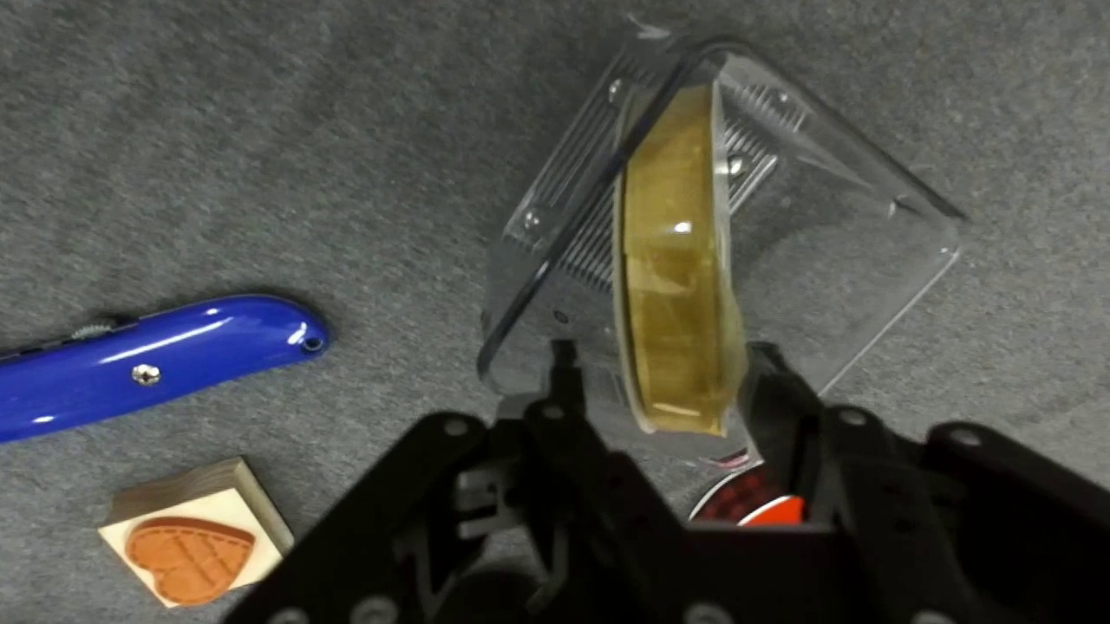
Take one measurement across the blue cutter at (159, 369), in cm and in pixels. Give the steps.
True span ≈ 3.1 cm
Edge pixels: (144, 317), (168, 401)
Span in the image = √((168 - 144)² + (401 - 317)²) = 87 px
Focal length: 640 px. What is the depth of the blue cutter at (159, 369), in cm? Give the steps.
Depth = focal length · true span / span in the image = 640 · 3.1 / 87 = 22.8 cm
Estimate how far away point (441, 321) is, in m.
0.250
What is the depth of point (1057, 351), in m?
0.347
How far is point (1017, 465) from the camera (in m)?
0.109
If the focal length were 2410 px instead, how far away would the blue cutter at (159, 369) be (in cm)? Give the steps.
Depth = focal length · true span / span in the image = 2410 · 3.1 / 87 = 85.9 cm
